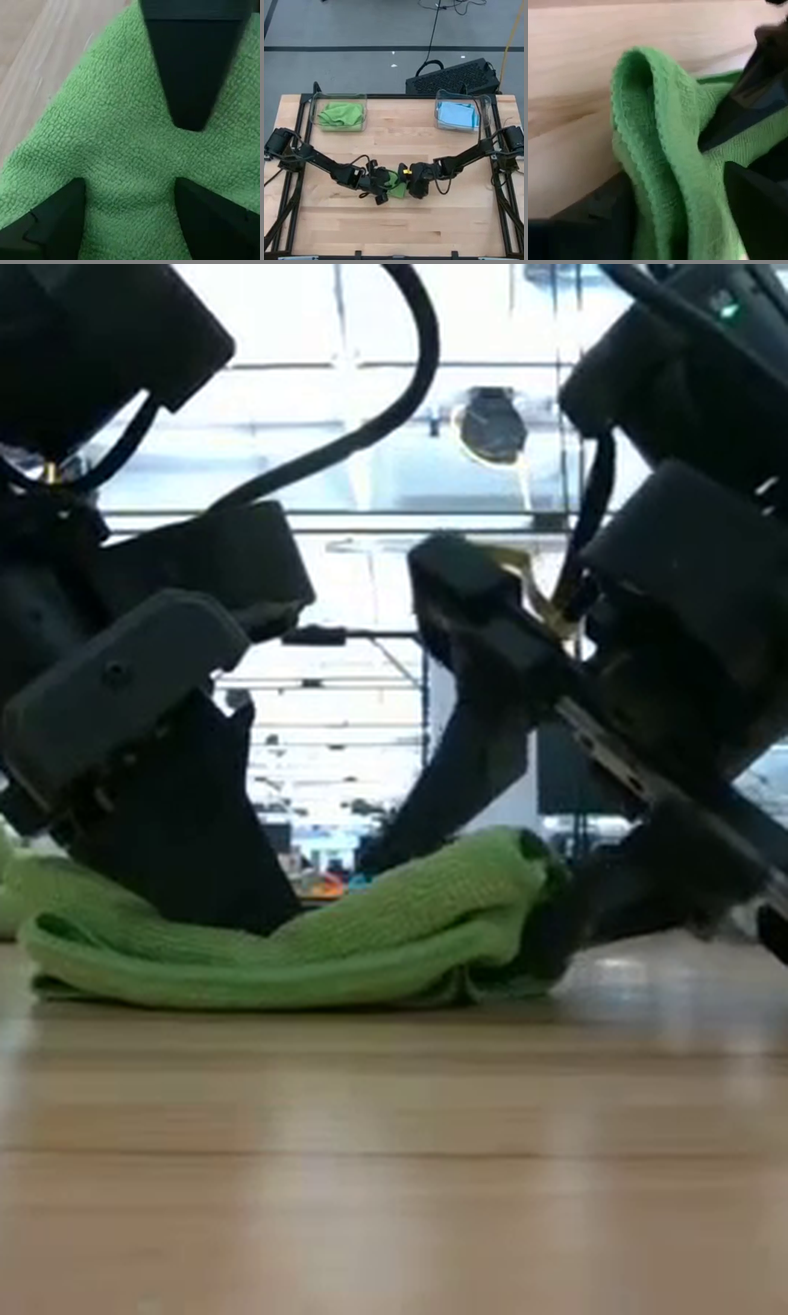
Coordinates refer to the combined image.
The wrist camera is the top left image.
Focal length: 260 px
- In this image, how far are the gripper's fingertips from the green towel at (125,216) (inches)? Answer in JSON.
- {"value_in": 0.4}
